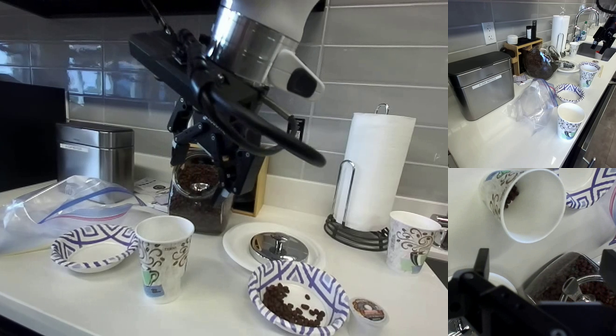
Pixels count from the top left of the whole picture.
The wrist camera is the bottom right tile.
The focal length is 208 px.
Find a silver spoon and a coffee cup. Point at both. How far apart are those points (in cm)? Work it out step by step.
Silver spoon: pixel (572, 288), depth ≈ 32.9 cm
Coffee cup: pixel (534, 208), depth ≈ 29.5 cm
Offset across the image ≈ 13.8 cm
Depth offset = 32.9 − 29.5 = 3.4 cm
Distance = √(offset across the image² + depth offset²) = √(13.8² + 3.4²) = 14.2 cm
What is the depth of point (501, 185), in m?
0.240
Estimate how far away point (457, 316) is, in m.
0.116
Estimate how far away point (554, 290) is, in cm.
35.8
